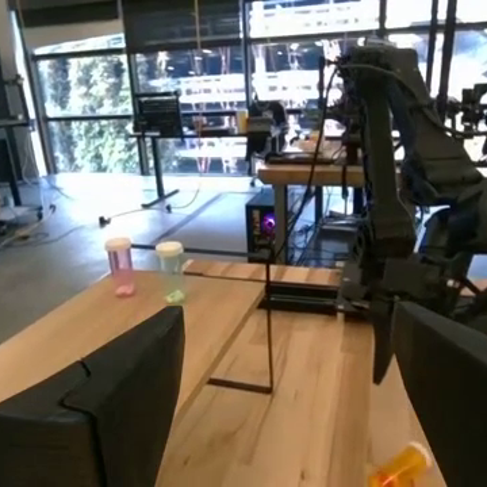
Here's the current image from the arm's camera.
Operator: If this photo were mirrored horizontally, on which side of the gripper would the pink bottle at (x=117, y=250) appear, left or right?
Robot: right
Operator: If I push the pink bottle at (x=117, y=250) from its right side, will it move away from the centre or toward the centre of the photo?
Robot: away from the centre
